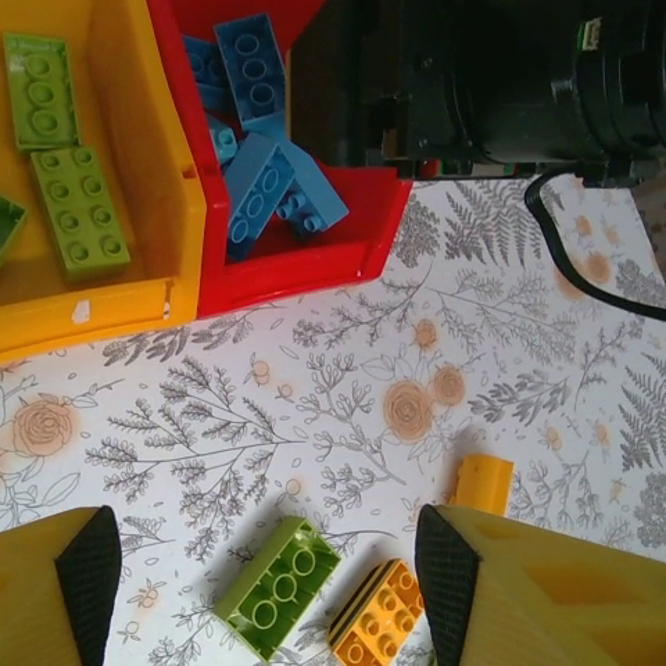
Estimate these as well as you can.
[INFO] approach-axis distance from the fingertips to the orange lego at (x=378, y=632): 0.119 m.
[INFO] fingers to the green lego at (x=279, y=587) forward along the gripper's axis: 0.122 m.
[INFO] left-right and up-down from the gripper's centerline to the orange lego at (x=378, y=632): Right by 0.062 m and down by 0.196 m.
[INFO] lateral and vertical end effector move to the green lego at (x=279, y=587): Right by 0.009 m and down by 0.165 m.
